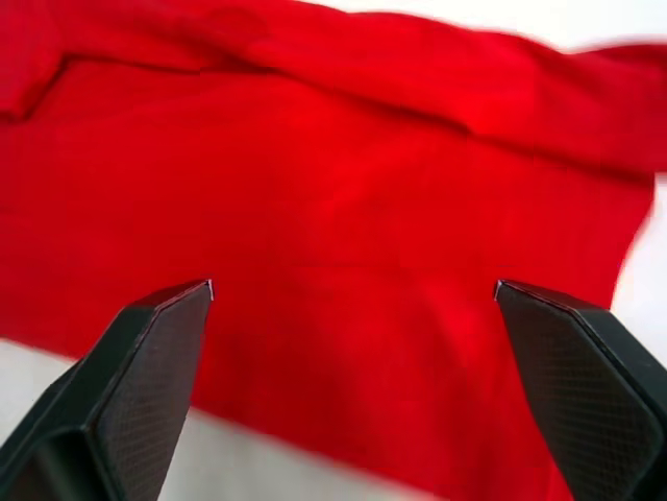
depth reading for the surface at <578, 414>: 0.069 m
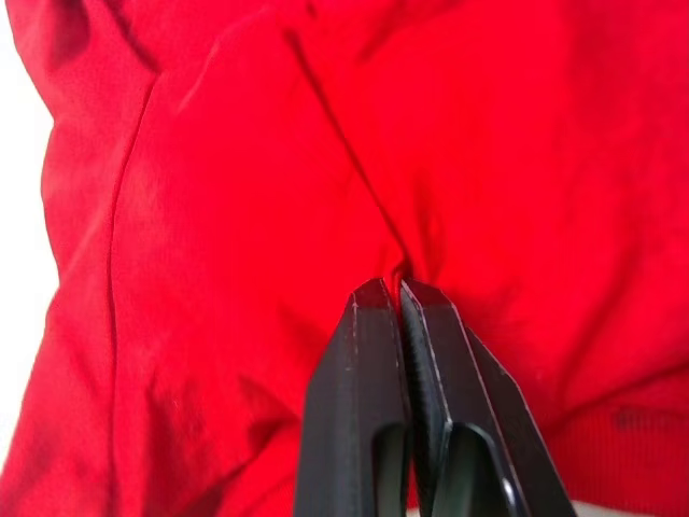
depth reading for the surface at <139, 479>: 0.098 m
